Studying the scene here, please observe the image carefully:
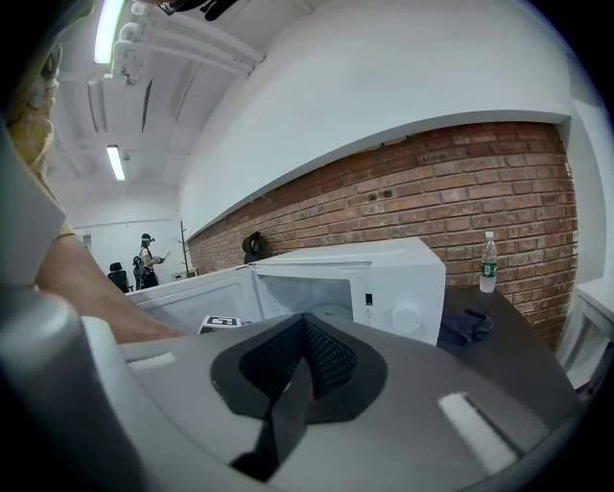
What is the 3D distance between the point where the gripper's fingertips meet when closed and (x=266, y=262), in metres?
0.292

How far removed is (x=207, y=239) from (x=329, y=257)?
243.6cm

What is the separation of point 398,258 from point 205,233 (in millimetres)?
2644

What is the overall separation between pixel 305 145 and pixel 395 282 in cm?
73.9

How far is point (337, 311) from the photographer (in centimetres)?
45.0

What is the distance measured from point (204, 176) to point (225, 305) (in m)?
1.971

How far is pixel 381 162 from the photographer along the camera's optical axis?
0.574 metres

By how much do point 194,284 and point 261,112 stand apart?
1173 mm

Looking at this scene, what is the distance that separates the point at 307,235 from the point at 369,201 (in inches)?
16.21

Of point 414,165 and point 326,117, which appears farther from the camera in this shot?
point 326,117

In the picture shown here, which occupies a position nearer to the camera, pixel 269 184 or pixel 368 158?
pixel 368 158

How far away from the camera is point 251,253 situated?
99.0 cm

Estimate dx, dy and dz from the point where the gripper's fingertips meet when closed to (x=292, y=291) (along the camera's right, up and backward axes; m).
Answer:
(-0.052, -0.130, -0.440)

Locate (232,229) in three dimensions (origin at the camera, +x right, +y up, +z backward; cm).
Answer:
(-81.2, 16.7, -146.9)

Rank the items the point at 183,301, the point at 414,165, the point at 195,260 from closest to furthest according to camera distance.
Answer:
the point at 183,301, the point at 414,165, the point at 195,260

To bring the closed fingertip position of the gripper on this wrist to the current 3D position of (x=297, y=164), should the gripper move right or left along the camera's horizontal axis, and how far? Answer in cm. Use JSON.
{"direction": "left", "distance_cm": 4.2}

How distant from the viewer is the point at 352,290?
24.1 cm

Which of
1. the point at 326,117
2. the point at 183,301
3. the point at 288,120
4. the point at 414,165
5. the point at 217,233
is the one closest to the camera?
the point at 183,301

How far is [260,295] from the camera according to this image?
0.413m

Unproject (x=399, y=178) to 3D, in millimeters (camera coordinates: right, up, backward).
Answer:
(405, 291, -542)

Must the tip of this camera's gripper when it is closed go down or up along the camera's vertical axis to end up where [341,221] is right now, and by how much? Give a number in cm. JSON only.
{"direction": "up", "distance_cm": 17.4}

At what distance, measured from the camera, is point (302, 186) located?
853 millimetres

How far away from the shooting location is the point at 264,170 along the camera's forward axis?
0.854 meters

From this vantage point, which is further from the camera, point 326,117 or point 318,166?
point 318,166

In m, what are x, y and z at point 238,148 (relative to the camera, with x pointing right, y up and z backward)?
(-0.578, 0.805, -1.020)

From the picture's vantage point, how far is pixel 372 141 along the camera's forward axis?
510mm

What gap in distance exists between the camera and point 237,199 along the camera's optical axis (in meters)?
1.095
